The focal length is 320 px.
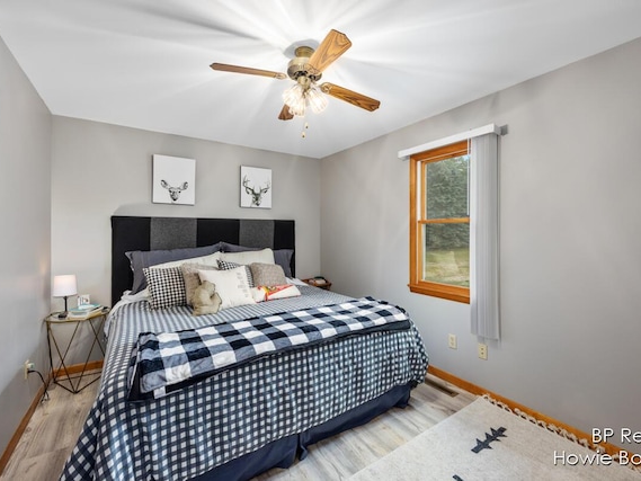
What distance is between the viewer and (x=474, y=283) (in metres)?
2.46

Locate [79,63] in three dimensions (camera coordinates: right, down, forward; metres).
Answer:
(-1.51, -1.11, 2.11)

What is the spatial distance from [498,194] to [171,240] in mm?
3102

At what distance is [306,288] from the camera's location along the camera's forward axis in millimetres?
3488

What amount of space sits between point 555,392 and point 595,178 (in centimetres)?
140

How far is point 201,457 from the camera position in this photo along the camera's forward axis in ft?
4.86

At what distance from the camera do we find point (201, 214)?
12.0 feet

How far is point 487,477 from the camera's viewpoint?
1.69 m

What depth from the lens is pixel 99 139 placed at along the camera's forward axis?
10.3ft

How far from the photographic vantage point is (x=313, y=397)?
183 centimetres

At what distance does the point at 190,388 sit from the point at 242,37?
5.98 ft

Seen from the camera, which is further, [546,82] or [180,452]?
[546,82]

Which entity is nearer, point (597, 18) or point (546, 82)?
point (597, 18)

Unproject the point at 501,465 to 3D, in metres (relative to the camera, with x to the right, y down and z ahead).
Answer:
(1.01, 1.26, 1.76)

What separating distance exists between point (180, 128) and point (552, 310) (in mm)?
3553

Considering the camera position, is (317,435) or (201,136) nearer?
(317,435)

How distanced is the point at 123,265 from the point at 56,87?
61.5 inches

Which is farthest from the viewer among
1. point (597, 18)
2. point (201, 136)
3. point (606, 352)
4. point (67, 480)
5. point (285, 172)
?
point (285, 172)

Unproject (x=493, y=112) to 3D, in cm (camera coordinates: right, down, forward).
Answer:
(132, -98, 241)

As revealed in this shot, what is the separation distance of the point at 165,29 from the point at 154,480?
7.04 feet

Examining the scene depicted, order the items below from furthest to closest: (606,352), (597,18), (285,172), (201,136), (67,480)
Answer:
1. (285,172)
2. (201,136)
3. (606,352)
4. (597,18)
5. (67,480)

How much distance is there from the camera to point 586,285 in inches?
76.6

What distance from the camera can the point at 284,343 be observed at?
1.73m
